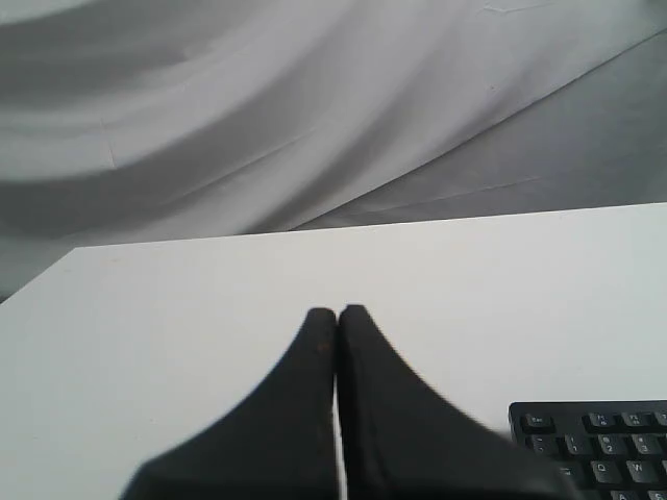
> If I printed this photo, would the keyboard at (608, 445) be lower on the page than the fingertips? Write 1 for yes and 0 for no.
1
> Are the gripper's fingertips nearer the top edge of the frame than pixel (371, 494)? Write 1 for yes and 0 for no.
1
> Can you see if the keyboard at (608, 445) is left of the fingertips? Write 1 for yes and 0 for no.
0
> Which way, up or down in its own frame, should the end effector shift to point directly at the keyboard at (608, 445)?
down
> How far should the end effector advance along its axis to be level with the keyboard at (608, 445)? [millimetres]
128 mm
